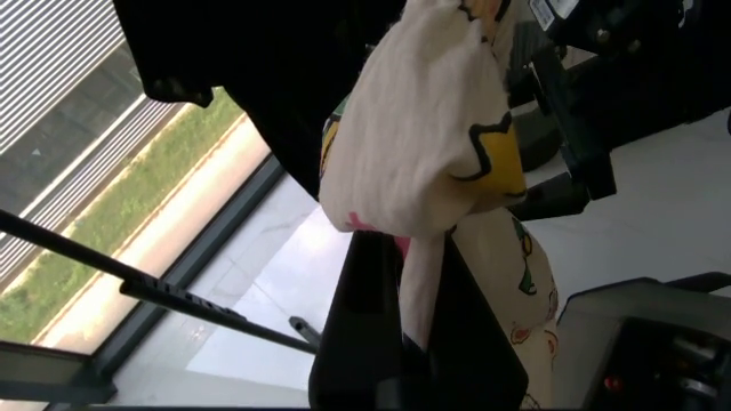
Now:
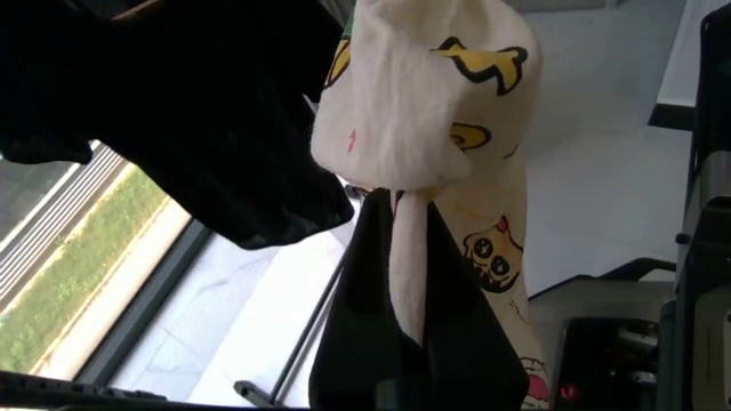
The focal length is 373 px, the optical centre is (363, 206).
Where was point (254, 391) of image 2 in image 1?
[307, 328]
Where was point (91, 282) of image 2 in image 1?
[151, 204]
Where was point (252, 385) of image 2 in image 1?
[306, 322]
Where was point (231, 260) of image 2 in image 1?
[295, 207]
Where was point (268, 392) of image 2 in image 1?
[319, 332]
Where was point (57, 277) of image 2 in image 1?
[122, 195]
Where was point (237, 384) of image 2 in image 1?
[292, 318]
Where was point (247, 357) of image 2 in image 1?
[303, 297]
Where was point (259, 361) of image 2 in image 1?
[314, 303]
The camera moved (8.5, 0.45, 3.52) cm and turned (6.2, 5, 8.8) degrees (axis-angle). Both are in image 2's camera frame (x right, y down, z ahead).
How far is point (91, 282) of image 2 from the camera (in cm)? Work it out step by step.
In image 1: (151, 204)
Lens distortion: small
With the camera's turn undone = (151, 204) rotated by (-6.2, -5, -8.8) degrees = (109, 283)
Disparity in x = 109 − 91 = 18 px
Pixels from centre = 109 − 363 = -254 px
Depth = (focal length × move right − pixels from centre × move ahead) / disparity = (373 × 8.5 − (-254) × 3.52) / 18 = (3170.5 − (-894.08)) / 18 = 4064.58 / 18 = 225.8 cm
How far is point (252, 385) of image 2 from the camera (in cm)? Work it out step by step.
In image 1: (306, 322)
Lens distortion: small
With the camera's turn undone = (306, 322) rotated by (-6.2, -5, -8.8) degrees = (292, 381)
Disparity in x = 292 − 252 = 40 px
Pixels from centre = 292 − 363 = -71 px
Depth = (focal length × move right − pixels from centre × move ahead) / disparity = (373 × 8.5 − (-71) × 3.52) / 40 = (3170.5 − (-249.92)) / 40 = 3420.42 / 40 = 85.5 cm
